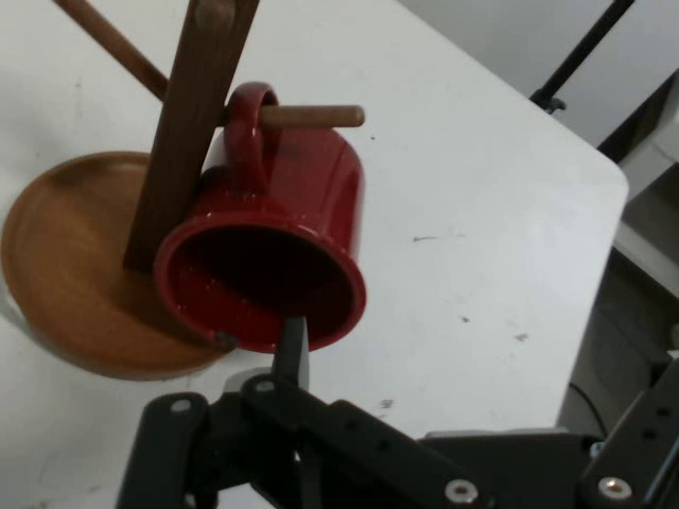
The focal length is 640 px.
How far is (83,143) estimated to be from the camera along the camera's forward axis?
0.413m

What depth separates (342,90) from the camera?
1.861ft

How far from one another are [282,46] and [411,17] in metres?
0.183

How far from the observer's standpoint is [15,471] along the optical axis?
29.2 centimetres

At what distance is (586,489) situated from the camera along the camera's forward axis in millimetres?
92

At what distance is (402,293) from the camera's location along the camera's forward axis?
46.3 centimetres

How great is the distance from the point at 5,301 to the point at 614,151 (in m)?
1.394

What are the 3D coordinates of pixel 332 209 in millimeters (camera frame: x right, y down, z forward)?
(-3, -21, 296)

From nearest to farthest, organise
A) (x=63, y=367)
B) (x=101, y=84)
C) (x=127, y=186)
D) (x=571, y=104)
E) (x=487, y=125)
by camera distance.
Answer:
(x=63, y=367) → (x=127, y=186) → (x=101, y=84) → (x=487, y=125) → (x=571, y=104)

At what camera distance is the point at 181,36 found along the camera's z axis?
0.240 m

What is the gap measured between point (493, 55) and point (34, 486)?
3.192ft

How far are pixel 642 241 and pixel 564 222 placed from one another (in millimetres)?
888

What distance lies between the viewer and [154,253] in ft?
1.123

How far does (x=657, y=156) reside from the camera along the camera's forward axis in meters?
1.107

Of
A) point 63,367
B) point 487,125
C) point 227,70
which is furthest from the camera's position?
point 487,125

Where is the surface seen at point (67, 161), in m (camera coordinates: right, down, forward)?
(-0.158, -0.053, 0.374)

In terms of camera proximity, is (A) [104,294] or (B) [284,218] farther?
(A) [104,294]

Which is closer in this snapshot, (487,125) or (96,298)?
(96,298)

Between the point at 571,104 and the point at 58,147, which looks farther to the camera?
the point at 571,104

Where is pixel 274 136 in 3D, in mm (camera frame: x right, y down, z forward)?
(-32, -56, 307)

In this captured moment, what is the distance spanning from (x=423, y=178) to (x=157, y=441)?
0.454 meters

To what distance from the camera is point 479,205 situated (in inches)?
22.02

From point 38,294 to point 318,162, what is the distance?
0.519 feet
